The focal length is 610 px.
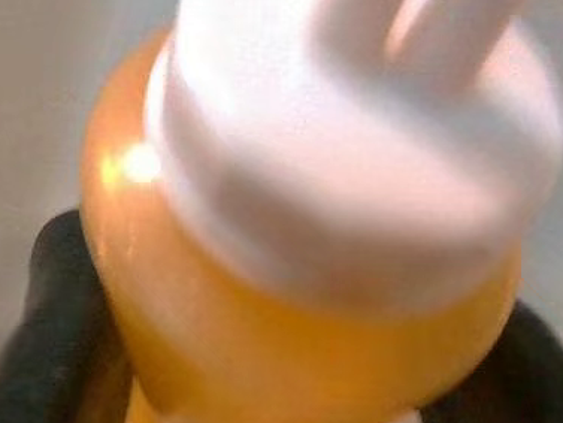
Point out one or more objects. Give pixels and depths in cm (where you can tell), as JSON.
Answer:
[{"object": "orange juice bottle", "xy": [265, 346], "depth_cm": 5.7}, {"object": "white cap", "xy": [354, 148]}]

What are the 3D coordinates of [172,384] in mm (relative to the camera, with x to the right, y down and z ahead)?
(-12, 19, 65)

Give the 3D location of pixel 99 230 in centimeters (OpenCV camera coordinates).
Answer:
(-1.9, 0.2, 6.0)

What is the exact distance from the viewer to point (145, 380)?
2.71 inches

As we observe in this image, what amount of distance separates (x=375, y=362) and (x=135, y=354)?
26 millimetres

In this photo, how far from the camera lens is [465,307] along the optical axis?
0.062 metres

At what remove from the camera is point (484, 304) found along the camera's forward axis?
6.4cm

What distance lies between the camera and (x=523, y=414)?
63 mm

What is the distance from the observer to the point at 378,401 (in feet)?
0.202

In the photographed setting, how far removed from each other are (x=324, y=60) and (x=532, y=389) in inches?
1.57

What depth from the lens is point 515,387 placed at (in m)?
0.064

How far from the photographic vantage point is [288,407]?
2.36 inches

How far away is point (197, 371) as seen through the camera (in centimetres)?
6.1

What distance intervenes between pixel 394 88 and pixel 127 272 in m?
0.031
